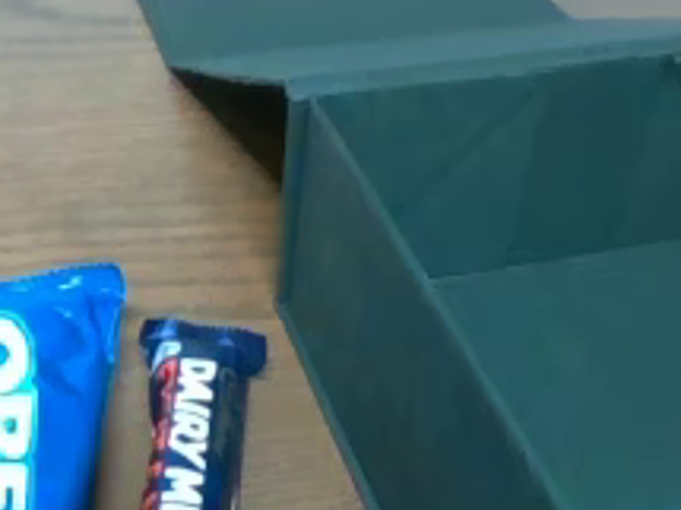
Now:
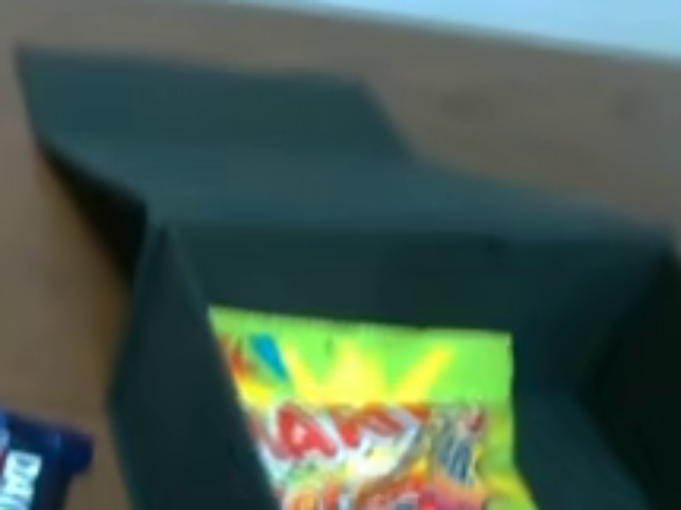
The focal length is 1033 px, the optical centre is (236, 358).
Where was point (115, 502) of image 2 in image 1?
[301, 399]
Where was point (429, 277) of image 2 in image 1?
[597, 115]
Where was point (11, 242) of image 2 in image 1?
[160, 170]
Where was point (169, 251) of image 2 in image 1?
[313, 126]
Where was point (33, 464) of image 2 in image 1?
[208, 368]
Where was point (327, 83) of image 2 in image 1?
out of view
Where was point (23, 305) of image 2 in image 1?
[181, 227]
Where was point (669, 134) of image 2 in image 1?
out of view
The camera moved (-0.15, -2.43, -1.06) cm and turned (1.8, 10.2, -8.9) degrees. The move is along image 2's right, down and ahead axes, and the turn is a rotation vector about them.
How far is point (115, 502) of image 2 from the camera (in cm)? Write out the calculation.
Match in image 1: (301, 399)
Lens distortion: small
With the camera's turn undone = (301, 399) rotated by (-1.8, -10.2, 8.9) degrees = (107, 427)
Disparity in y = 427 - 502 = -75 px
Pixels from centre = 427 - 358 = 69 px
Depth = (focal length * move down - pixels from centre * move ahead) / disparity = (1033 * (-2.43) - 69 * (-1.06)) / (-75) = (-2510.19 - (-73.14)) / (-75) = -2437.05 / (-75) = 32.5 cm
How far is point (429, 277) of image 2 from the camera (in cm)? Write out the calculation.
Match in image 1: (597, 115)
Lens distortion: small
With the camera's turn undone = (597, 115) rotated by (-1.8, -10.2, 8.9) degrees = (428, 201)
Disparity in y = 201 - 277 = -76 px
Pixels from centre = 201 - 358 = -157 px
Depth = (focal length * move down - pixels from centre * move ahead) / disparity = (1033 * (-2.43) - (-157) * (-1.06)) / (-76) = (-2510.19 - 166.42) / (-76) = -2676.61 / (-76) = 35.2 cm
